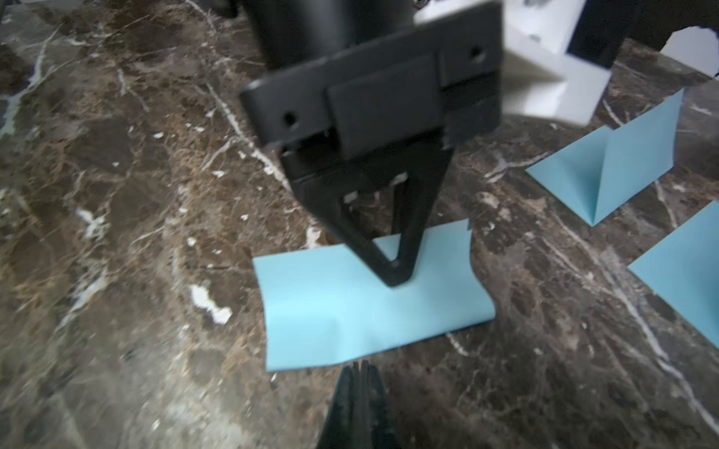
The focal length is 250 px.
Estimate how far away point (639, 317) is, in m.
0.147
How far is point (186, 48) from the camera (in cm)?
27.7
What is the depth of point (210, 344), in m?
0.129
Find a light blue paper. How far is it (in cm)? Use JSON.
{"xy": [335, 317], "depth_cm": 13.6}
